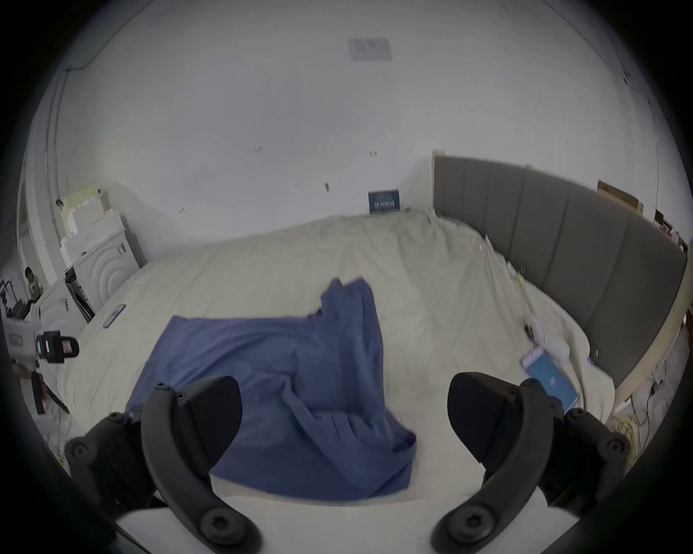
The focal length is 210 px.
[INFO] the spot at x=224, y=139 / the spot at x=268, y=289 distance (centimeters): 96.6
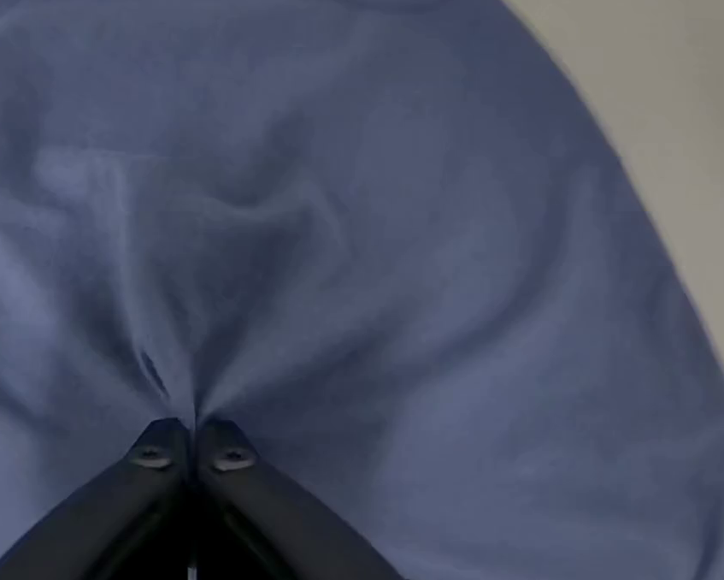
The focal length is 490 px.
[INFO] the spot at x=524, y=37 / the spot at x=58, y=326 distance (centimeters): 24.2
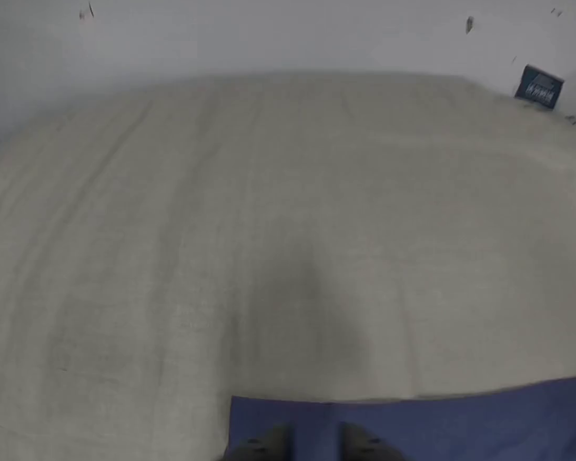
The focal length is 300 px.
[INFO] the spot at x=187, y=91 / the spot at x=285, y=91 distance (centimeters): 21.4
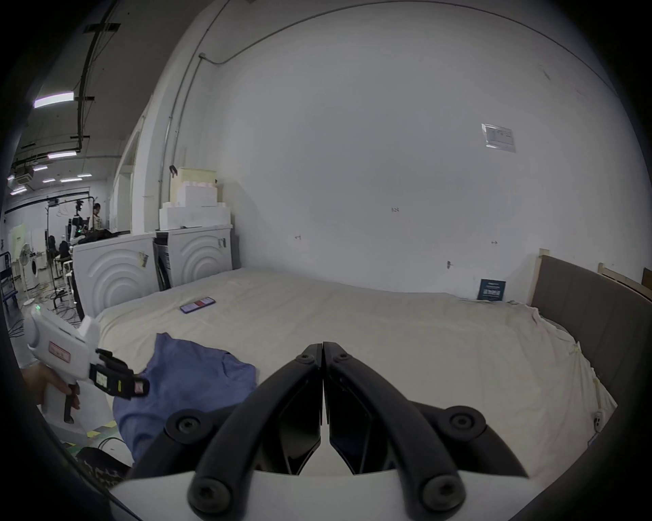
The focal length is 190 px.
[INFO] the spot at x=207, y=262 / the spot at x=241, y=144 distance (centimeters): 107.4
